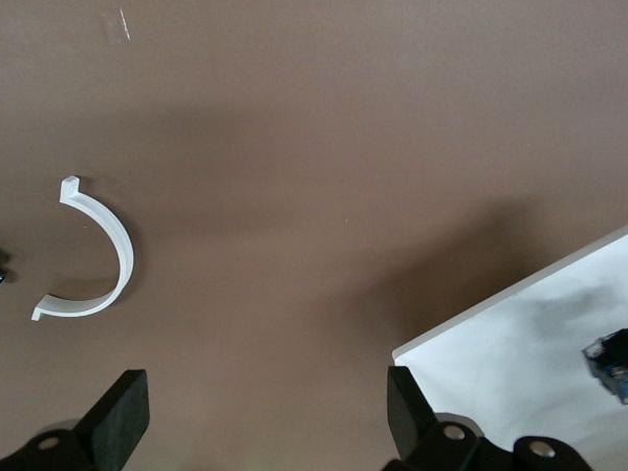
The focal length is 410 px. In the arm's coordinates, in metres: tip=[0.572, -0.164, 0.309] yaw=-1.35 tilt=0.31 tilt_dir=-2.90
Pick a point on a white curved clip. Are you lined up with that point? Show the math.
White curved clip: at (125, 255)
Going straight down, the gripper lands at: (283, 171)
Error right in the image ≈ -0.187 m
Error up in the image ≈ -0.091 m
Image right, in the arm's axes = (cos(yaw), sin(yaw)) = (cos(-1.35), sin(-1.35)) = (0.219, -0.976)
Image up, in the arm's axes = (-sin(yaw), cos(yaw)) = (0.976, 0.219)
Move = error right × image right + error up × image up = -0.187 × (0.219, -0.976) + (-0.091) × (0.976, 0.219) = (-0.130, 0.163) m
Goal = tip + move = (0.572, -0.164) + (-0.130, 0.163) = (0.442, -0.001) m
Length of the move = √((-0.130)² + 0.163²) = 0.208 m
Lined up (within 0.02 m)? 0.208 ≥ 0.02, so no
